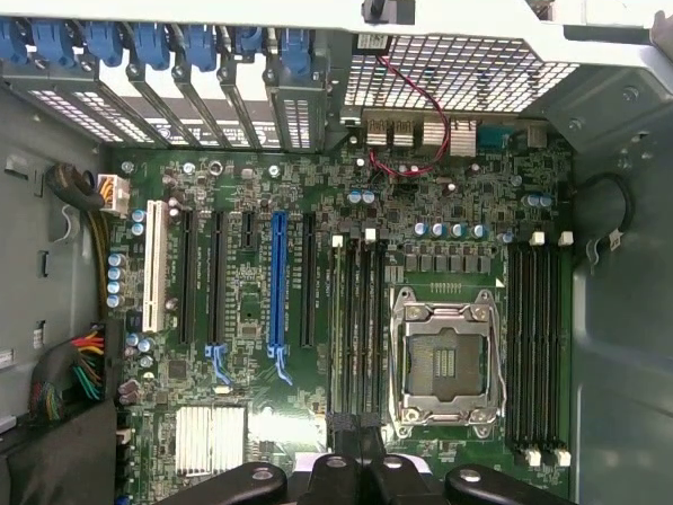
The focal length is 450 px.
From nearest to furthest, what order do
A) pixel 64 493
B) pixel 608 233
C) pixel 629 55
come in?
pixel 629 55 < pixel 64 493 < pixel 608 233

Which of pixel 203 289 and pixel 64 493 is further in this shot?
pixel 203 289

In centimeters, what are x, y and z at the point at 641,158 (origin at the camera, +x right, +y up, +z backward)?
(17.5, 5.4, -25.4)

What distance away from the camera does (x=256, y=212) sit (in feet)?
1.013

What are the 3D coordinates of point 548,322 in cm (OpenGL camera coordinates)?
(15.1, -5.0, -31.4)

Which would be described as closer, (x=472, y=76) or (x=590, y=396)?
(x=472, y=76)

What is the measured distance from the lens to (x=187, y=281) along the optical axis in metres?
0.295

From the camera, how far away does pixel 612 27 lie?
185mm

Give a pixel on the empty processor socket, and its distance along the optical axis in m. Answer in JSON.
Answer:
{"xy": [446, 363], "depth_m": 0.308}

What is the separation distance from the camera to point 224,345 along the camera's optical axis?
301mm

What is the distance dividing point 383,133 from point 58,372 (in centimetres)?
24.1

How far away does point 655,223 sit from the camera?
0.245m

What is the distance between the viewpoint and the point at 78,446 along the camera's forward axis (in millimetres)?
230

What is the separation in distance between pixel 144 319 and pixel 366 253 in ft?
0.505

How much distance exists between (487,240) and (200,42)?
0.735 ft

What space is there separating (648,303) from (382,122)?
193 millimetres

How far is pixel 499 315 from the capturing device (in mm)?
314

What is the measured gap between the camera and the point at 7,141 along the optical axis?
21.2cm
